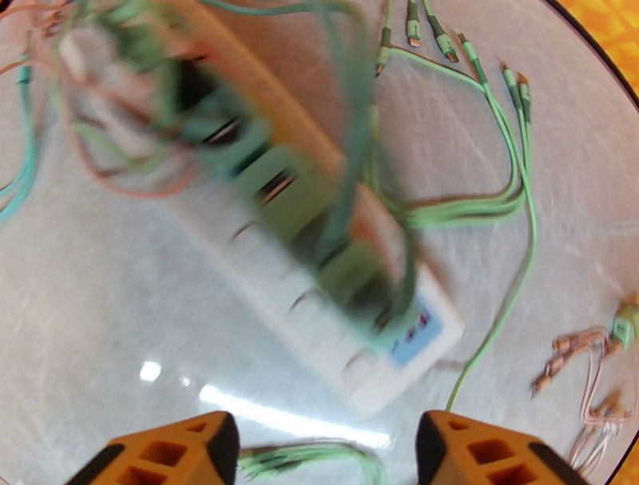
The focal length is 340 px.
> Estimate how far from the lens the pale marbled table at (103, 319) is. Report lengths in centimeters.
About 17.3cm
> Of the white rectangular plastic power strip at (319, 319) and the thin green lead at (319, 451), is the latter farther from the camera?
Yes
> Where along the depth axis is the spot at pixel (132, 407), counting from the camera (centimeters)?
About 18.1cm
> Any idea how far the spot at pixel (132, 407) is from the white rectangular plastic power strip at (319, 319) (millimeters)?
About 147mm
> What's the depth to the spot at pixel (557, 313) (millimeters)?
About 225mm
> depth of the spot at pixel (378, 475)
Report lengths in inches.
About 8.5in
